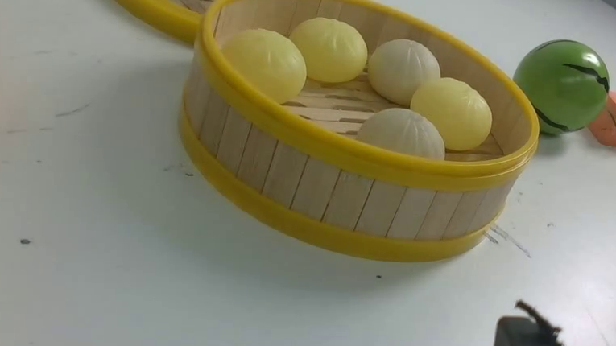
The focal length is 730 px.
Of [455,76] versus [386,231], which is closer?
[386,231]

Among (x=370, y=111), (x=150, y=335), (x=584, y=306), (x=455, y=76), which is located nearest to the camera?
(x=150, y=335)

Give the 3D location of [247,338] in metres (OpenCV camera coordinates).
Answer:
(-0.027, 0.075, 0.330)

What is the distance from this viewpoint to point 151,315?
32.5 centimetres

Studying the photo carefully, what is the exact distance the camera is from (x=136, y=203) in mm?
384

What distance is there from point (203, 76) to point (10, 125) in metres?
0.108

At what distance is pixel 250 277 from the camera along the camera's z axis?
36.4 centimetres

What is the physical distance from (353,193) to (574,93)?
26.6 cm

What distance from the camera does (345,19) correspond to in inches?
21.42

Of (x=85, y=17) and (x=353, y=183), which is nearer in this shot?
(x=353, y=183)

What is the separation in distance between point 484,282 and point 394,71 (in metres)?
0.159

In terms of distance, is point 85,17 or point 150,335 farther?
point 85,17

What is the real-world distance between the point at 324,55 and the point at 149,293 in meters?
0.217

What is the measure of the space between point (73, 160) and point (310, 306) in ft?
0.500

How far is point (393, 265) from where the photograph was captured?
405 mm

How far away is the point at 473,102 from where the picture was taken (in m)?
0.470

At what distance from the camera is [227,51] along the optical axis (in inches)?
17.15

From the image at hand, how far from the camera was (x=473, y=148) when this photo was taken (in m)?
0.476

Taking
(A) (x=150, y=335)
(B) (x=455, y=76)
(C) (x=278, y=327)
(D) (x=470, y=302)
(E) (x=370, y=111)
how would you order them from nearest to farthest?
(A) (x=150, y=335) → (C) (x=278, y=327) → (D) (x=470, y=302) → (E) (x=370, y=111) → (B) (x=455, y=76)

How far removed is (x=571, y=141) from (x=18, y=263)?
1.514 feet

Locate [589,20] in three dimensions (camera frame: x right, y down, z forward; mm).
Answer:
(369, -201, 954)

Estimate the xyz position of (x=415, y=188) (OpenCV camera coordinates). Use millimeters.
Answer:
(56, 8, 378)

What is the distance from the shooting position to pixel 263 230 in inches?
15.63
